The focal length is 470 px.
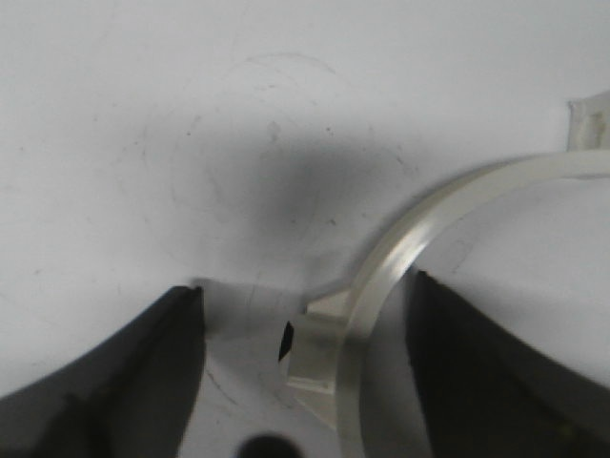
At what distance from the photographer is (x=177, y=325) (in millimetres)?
100

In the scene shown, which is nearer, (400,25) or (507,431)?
(507,431)

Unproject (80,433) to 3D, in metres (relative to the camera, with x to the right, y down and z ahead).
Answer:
(-0.032, 0.032, 0.066)

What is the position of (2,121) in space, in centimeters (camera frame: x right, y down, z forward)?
(-8.4, -2.4, 13.1)

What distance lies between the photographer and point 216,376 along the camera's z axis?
13.0cm

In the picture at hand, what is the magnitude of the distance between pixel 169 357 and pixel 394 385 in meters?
0.066

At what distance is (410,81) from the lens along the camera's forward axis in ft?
0.424

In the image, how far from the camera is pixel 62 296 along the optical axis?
131 millimetres

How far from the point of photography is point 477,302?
5.09 inches

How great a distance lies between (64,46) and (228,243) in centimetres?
7.1

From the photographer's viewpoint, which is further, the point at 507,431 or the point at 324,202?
the point at 324,202

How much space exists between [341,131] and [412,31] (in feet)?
0.109

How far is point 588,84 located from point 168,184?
4.67 inches

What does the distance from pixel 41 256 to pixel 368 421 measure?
102 millimetres

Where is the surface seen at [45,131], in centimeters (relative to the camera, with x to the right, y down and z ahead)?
(-7.2, -2.1, 13.1)

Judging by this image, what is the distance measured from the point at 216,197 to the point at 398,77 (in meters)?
0.060

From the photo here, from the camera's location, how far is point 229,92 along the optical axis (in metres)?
0.130

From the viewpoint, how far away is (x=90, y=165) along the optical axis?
13.1cm

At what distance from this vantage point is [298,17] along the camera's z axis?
13.0 cm

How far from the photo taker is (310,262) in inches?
5.12
